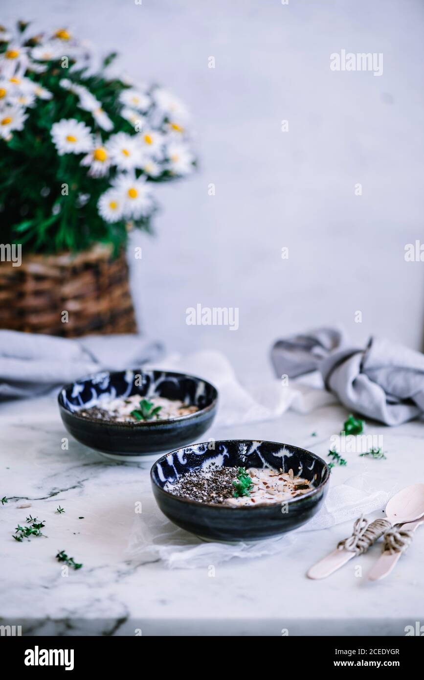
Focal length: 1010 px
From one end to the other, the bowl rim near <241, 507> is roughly 137 millimeters.
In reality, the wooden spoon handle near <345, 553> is 15 millimeters wide.
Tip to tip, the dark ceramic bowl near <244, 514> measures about 138 millimeters.
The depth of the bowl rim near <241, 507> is 773 millimeters.
